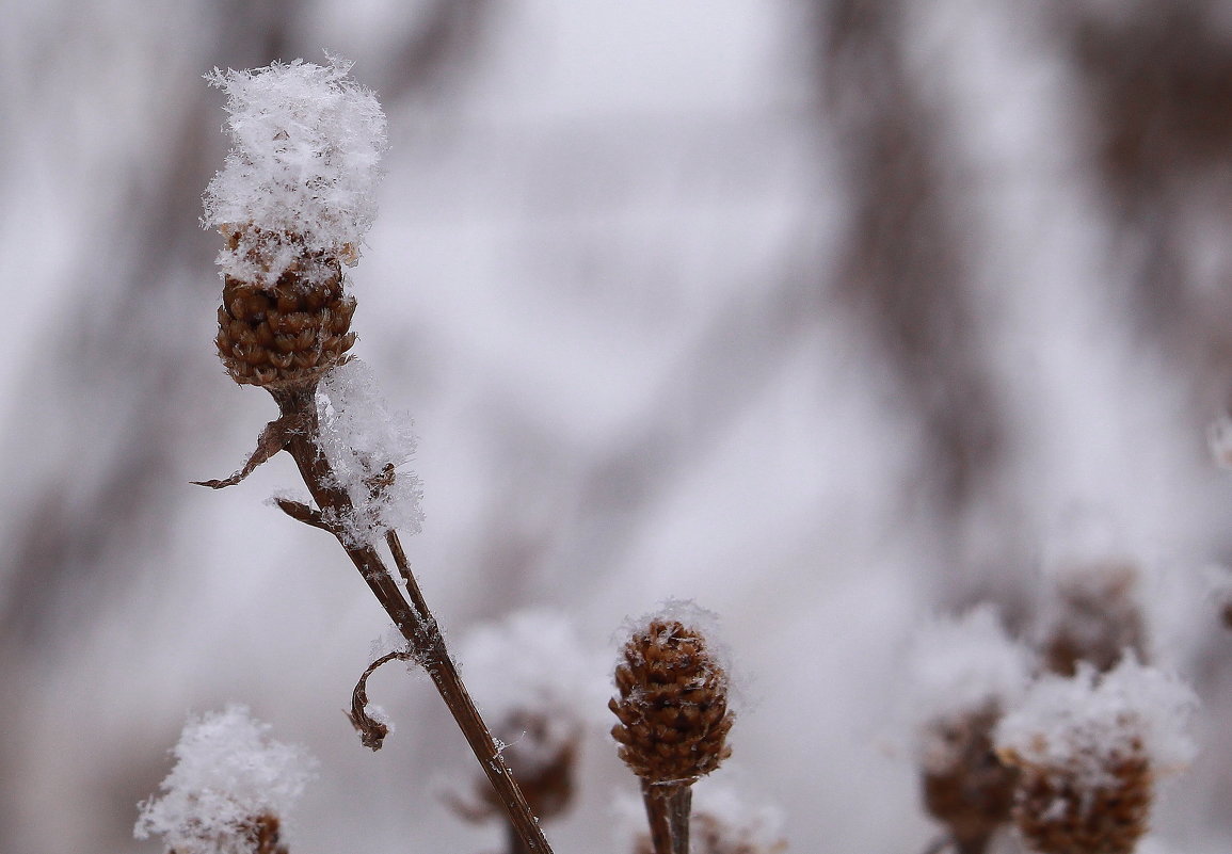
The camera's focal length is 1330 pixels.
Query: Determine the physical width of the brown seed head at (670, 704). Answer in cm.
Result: 1.0 cm
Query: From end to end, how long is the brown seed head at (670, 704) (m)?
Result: 0.014 m
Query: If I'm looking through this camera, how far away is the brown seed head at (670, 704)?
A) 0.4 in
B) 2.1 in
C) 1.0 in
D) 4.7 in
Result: D
